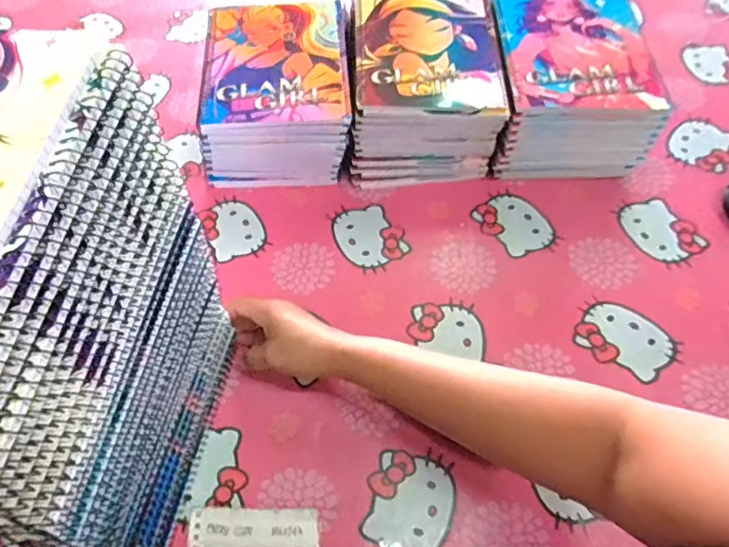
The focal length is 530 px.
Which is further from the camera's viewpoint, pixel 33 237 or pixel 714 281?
pixel 714 281

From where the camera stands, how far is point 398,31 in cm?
59.6

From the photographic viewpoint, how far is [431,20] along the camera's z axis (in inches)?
23.76

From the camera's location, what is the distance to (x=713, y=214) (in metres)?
0.623

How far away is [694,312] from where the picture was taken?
57.1 cm

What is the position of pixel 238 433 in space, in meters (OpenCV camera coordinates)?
(-0.117, 0.145, 0.484)

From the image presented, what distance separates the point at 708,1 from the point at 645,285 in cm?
53.8

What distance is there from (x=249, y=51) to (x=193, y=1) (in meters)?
0.324

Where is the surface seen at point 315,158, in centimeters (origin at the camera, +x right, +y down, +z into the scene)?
(-5.6, -12.9, 58.7)

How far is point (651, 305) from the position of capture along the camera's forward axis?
0.570 m

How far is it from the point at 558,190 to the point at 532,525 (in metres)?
0.355

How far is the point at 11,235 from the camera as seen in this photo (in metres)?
0.186

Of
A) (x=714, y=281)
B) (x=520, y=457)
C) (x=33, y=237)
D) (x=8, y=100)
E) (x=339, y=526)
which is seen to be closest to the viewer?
(x=33, y=237)

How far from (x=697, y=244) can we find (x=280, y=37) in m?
0.503

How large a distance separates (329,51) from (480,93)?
0.554 ft

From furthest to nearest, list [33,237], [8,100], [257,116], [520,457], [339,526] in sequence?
[257,116] → [339,526] → [520,457] → [8,100] → [33,237]

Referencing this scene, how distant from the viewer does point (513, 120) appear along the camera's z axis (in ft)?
1.827

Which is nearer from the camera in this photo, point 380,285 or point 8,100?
point 8,100

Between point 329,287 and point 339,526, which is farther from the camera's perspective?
point 329,287

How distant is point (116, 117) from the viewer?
0.241m

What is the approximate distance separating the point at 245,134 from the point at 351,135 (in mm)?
114

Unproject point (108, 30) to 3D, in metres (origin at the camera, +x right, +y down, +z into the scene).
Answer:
(-0.386, -0.367, 0.752)

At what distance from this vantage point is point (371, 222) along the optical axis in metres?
0.605
